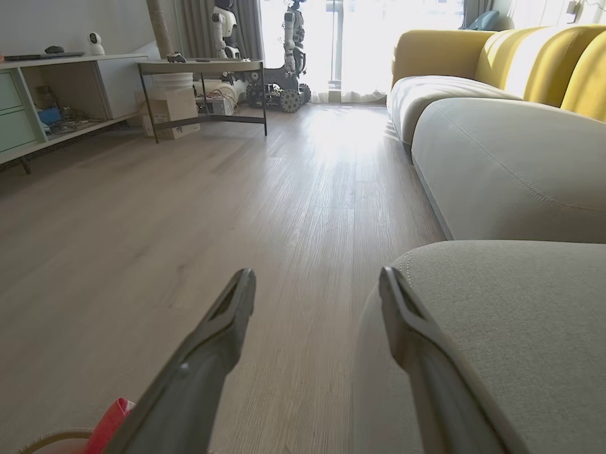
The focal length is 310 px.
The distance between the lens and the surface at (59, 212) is 4 ft.
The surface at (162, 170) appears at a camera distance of 5 ft.
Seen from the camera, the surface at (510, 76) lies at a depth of 6 ft.
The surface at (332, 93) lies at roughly 12 ft from the camera.
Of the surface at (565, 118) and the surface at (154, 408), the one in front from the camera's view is the surface at (154, 408).
